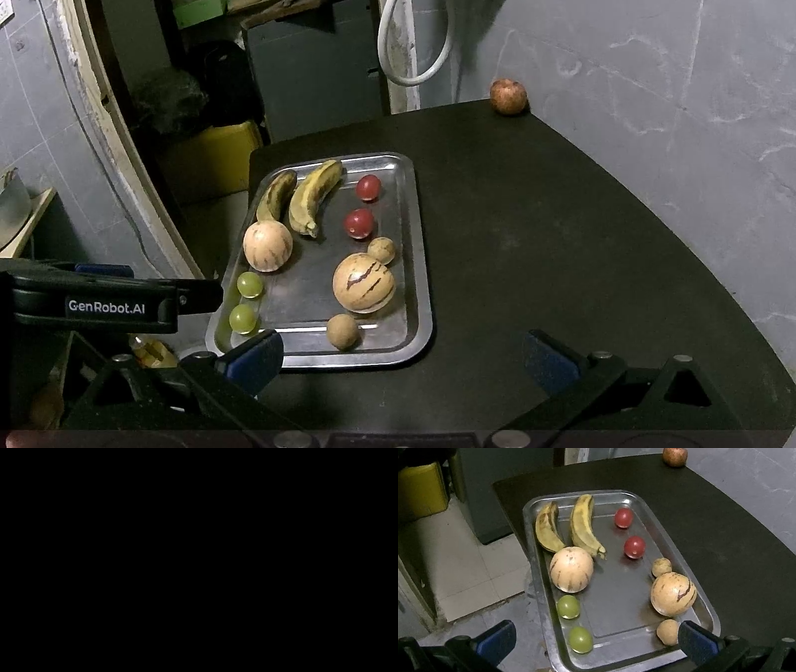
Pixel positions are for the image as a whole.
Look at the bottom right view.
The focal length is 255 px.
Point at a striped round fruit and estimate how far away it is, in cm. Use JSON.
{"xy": [571, 568], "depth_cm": 27.8}
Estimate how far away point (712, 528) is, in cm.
44.0
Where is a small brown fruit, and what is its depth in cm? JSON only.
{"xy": [662, 566], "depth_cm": 32.2}
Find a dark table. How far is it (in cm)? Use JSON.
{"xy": [749, 546], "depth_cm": 42.1}
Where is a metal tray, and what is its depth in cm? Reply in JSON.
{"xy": [704, 598], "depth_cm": 30.7}
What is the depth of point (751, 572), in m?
0.375
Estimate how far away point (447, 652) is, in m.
0.081
